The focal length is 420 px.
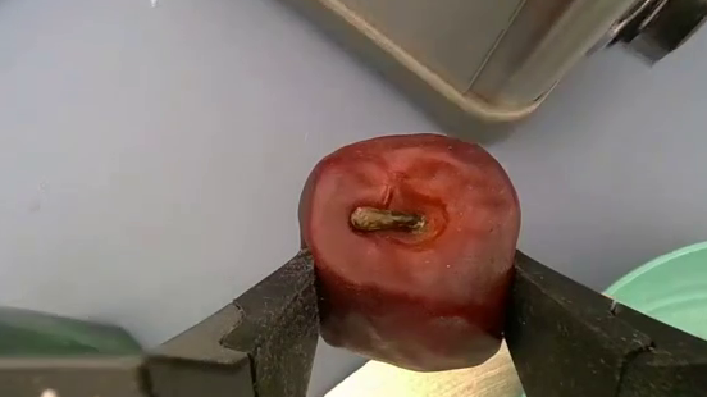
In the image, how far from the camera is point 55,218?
19.2cm

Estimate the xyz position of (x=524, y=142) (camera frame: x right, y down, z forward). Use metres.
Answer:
(0.087, -0.028, 0.208)

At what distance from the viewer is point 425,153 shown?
0.103m

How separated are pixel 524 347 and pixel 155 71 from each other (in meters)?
0.209

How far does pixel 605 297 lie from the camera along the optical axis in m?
0.073

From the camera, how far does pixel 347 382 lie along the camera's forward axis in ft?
0.584

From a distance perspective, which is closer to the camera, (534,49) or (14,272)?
(534,49)

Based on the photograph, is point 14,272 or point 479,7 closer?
point 479,7

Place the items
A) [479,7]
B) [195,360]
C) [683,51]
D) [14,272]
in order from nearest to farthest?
[195,360]
[479,7]
[14,272]
[683,51]

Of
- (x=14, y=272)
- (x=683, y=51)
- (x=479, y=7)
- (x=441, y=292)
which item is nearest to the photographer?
(x=441, y=292)

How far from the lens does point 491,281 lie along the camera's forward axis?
92mm

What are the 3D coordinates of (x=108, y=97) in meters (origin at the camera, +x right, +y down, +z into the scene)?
(-0.120, -0.049, 0.208)

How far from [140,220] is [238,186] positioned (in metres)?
0.047

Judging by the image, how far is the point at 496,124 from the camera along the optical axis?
18.8 centimetres

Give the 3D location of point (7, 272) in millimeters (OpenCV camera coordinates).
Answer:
(-151, 32, 185)

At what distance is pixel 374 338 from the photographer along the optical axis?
0.325 feet

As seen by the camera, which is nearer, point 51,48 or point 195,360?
point 195,360

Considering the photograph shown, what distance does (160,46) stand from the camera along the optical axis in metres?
0.215

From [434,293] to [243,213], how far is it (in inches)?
4.90

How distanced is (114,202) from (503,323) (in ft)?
0.586

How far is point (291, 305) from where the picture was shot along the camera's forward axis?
7.6 cm

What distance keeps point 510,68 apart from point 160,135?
16.1cm

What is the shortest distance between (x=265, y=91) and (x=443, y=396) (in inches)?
6.51
